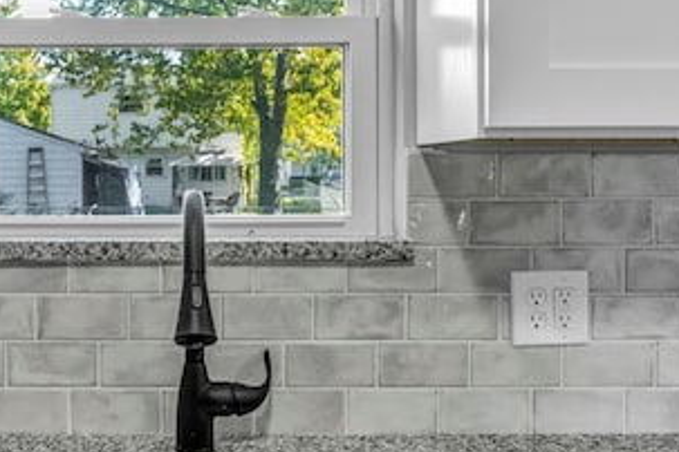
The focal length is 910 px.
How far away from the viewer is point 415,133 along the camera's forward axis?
1.52m

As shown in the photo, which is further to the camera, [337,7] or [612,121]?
[337,7]

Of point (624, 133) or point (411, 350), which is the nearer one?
point (624, 133)

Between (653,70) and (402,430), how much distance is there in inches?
26.5

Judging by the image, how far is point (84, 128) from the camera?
60.8 inches

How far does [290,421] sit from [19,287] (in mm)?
491

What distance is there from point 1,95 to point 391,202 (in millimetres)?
701

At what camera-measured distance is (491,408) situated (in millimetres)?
1542

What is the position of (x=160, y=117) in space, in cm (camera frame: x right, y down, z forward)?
(-31, -19, 156)

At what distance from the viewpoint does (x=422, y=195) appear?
60.1 inches

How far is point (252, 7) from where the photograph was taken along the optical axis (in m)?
1.58

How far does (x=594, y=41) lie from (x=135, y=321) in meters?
0.79

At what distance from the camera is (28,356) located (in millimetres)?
1427

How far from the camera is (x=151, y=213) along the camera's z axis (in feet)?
5.10

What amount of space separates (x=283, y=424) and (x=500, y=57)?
68cm

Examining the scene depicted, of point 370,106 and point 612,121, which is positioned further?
point 370,106

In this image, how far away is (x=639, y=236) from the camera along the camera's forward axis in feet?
5.19

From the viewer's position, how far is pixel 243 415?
54.5 inches

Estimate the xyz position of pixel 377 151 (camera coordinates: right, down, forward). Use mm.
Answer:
(62, -129, 1589)

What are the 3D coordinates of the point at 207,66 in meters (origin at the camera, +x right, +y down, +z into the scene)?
(-0.23, -0.28, 1.56)

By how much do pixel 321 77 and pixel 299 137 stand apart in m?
0.11
